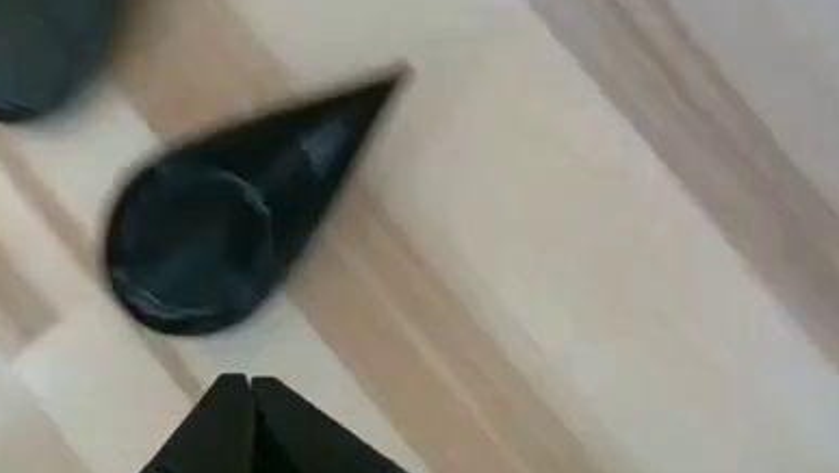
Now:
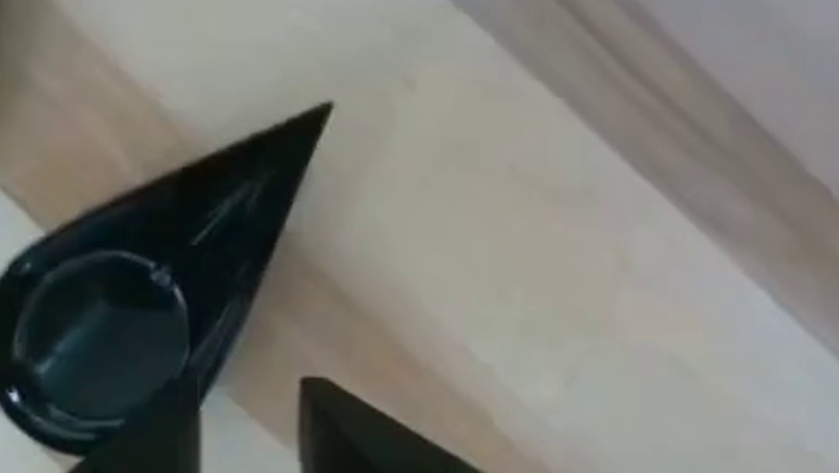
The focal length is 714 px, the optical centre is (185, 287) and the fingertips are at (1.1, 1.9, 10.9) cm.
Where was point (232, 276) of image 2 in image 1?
[306, 203]
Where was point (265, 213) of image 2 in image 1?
[336, 159]
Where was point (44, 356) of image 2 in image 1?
[148, 251]
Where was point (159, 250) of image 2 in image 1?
[255, 177]
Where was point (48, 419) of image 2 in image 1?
[142, 300]
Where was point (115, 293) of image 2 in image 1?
[216, 207]
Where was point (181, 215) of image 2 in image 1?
[274, 152]
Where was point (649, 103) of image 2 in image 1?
[681, 106]
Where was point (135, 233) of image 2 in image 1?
[236, 162]
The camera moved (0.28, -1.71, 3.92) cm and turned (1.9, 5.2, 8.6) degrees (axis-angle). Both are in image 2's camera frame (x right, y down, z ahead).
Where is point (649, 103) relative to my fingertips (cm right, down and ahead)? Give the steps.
In image 1: (681, 106)
Lens distortion: small
With the camera's turn undone = (681, 106) rotated by (-1.9, -5.2, -8.6) degrees = (559, 77)
Parallax in x = 559 − 649 = -90 px
Pixels from centre = 559 − 185 = 374 px
Depth = (focal length × move right − pixels from centre × move ahead) ÷ parallax = (714 × 0.28 − 374 × 3.92) ÷ (-90) = (199.92 − 1466.08) ÷ (-90) = -1266.16 ÷ (-90) = 14.1 cm
Right of the camera ≈ 9.3 cm
Down from the camera ≈ -3.7 cm
From the fingertips = (right, down, depth) − fingertips = (9.3, -3.7, 14.1) − (1.1, 1.9, 10.9) = (8.2, -5.6, 3.2) cm
Would the fingertips close on that exact spot? no
